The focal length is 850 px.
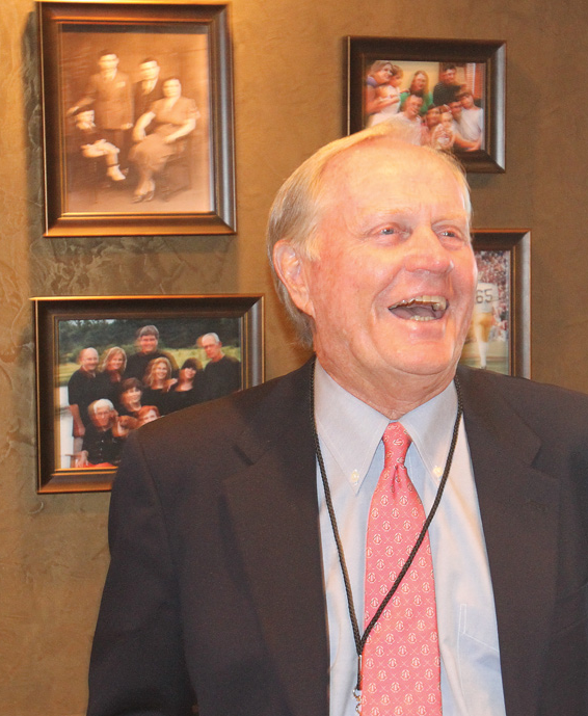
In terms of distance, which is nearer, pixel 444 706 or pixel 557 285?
pixel 444 706

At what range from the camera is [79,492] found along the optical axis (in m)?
2.24

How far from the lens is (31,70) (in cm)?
219

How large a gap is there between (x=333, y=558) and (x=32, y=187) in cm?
133

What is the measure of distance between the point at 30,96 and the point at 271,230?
888mm

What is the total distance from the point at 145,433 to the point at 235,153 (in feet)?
3.23

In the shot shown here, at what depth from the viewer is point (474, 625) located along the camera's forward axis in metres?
1.39

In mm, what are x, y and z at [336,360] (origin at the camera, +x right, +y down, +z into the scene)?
(77, 4, 1559)

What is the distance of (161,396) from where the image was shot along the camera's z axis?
7.48 ft

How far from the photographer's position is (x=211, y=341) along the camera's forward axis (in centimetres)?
229

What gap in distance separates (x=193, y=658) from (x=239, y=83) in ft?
4.94

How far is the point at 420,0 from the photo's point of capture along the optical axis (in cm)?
234

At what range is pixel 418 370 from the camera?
1.42 meters

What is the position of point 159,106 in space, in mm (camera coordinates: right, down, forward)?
(-351, -656, 2225)

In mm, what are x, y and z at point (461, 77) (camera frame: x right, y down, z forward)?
(459, -768, 2338)

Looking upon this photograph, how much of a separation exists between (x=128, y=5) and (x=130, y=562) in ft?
4.77

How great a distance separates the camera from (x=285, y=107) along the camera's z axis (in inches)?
90.5

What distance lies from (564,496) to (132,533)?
0.76 metres

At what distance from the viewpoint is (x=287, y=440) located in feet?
5.14

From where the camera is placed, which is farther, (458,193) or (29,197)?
(29,197)

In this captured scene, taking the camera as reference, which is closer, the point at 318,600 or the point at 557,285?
the point at 318,600
